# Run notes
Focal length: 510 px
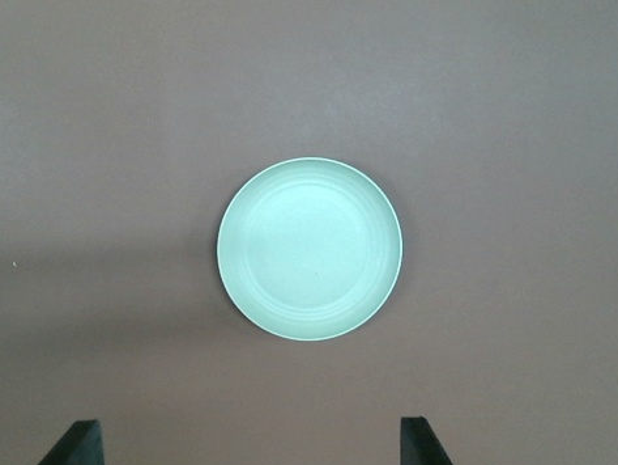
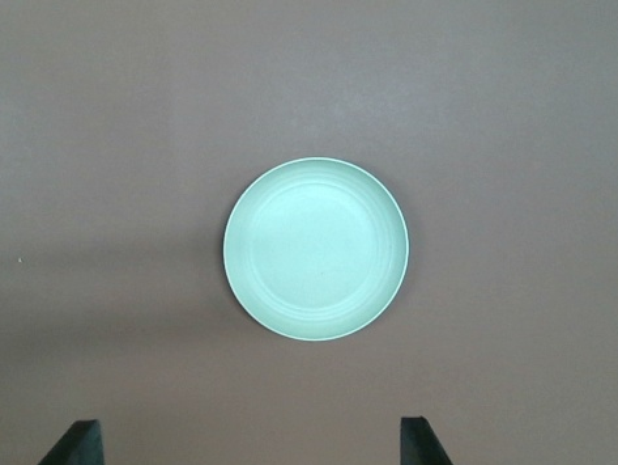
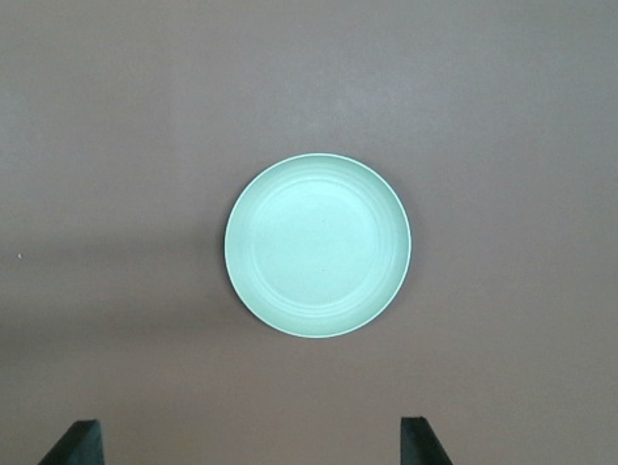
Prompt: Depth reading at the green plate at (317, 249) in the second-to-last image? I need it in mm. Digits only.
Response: 628

